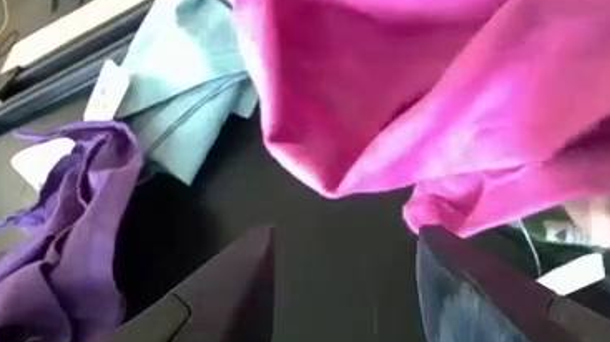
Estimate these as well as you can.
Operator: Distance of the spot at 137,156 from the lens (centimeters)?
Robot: It's roughly 31.7 cm from the lens.
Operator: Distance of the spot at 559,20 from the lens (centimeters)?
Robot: It's roughly 12.8 cm from the lens.
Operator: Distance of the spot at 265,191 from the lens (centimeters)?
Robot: It's roughly 32.0 cm from the lens.
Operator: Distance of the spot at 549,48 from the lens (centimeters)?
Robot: It's roughly 12.9 cm from the lens.
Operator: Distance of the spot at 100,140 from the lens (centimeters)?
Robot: It's roughly 33.5 cm from the lens.
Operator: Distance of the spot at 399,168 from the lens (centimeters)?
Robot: It's roughly 14.0 cm from the lens.
